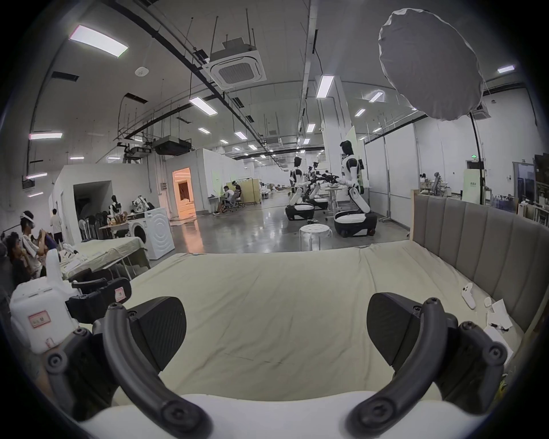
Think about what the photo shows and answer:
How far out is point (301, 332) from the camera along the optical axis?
444mm

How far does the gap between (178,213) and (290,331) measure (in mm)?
8357

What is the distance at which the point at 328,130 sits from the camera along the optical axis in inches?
212.31

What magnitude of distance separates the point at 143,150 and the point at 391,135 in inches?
343.86

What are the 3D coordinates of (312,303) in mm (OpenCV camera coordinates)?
(153, 333, 584)

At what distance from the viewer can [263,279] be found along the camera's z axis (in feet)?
2.661

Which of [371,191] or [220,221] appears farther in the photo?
[220,221]

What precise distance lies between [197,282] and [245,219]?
13.977 feet

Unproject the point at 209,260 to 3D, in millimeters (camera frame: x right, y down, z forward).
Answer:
(-470, 297, 1100)

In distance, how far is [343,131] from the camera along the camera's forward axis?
5247 millimetres

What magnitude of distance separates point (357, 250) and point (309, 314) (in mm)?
660

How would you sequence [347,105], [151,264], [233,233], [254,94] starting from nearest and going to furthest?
[151,264], [233,233], [347,105], [254,94]

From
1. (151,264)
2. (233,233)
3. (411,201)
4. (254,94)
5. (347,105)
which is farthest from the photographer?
(254,94)

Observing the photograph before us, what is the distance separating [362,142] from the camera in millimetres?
3680

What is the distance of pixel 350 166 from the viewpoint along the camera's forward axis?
2.218 m

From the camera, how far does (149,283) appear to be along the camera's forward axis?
2.527 ft

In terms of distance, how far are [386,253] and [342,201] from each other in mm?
4980

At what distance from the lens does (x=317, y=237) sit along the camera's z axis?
1570 millimetres

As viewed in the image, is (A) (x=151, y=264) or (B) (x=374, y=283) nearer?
(B) (x=374, y=283)

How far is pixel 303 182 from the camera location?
12.640 feet

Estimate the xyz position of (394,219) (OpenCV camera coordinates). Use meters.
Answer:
(2.463, -0.011, 2.763)

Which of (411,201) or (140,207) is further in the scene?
(140,207)

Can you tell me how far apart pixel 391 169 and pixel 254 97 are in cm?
638.7
